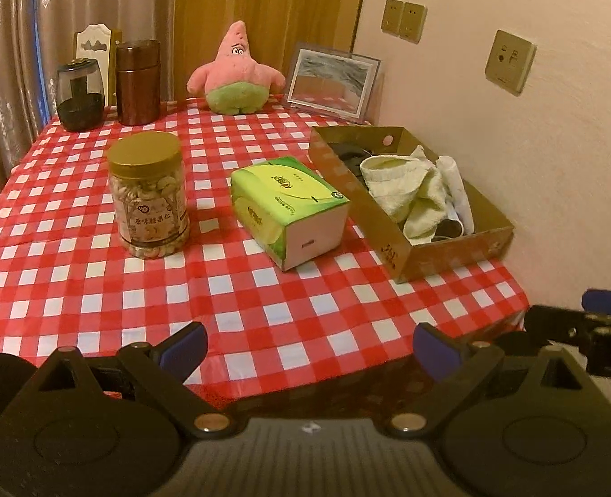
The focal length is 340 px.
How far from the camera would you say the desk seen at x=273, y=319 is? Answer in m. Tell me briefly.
Maybe 0.353 m.
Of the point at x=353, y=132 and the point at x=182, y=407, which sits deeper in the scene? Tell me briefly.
Probably the point at x=353, y=132.
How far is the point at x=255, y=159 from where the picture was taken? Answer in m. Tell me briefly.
It's roughly 0.600 m from the lens.
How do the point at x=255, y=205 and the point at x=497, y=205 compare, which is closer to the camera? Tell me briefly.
The point at x=255, y=205.
